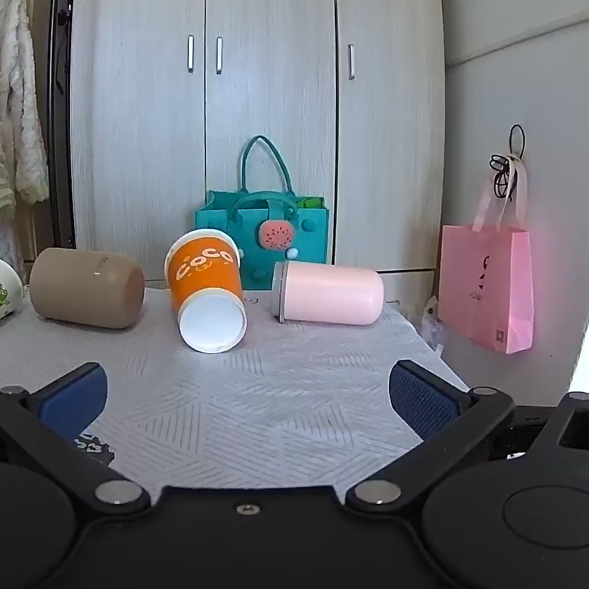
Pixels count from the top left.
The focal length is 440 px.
If someone meant to list the orange paper cup at 208,295 and the pink cup at 328,295 from left to right but mistakenly went right to left, which would they name first, the pink cup at 328,295 or the orange paper cup at 208,295? Return JSON.
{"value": "the pink cup"}
Told to pick the object farther left in the photo, which should the robot choose: the pink cup at 328,295 or the orange paper cup at 208,295? Return JSON.
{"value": "the orange paper cup"}
